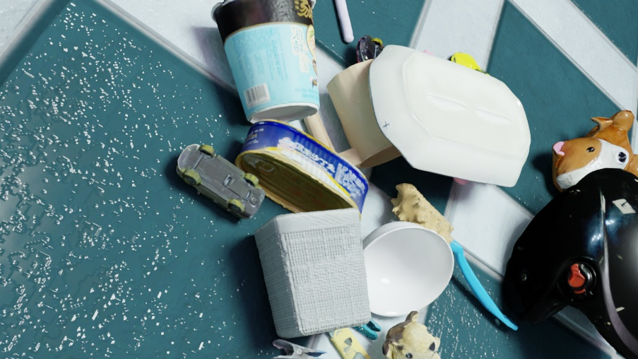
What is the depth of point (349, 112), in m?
0.723
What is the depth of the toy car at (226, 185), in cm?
64.6
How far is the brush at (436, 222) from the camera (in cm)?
81.4
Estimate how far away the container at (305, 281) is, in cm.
64.7
